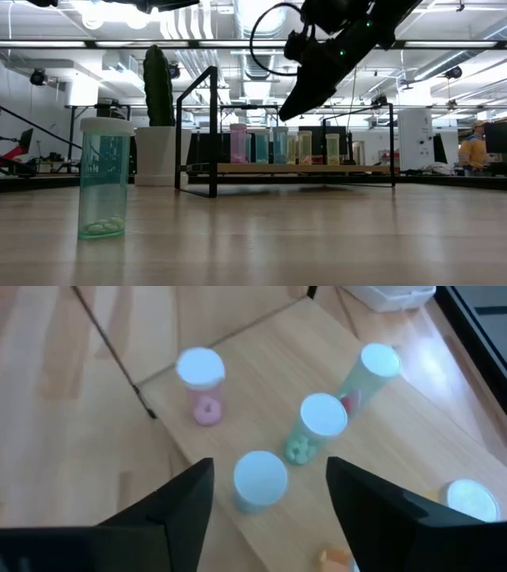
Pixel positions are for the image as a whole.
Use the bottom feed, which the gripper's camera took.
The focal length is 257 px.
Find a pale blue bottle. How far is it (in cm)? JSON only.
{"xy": [260, 479], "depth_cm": 12.1}
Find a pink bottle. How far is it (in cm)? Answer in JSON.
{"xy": [199, 385], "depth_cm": 14.3}
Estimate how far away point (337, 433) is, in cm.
13.5
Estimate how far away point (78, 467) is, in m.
0.22
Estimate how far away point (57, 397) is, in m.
0.25
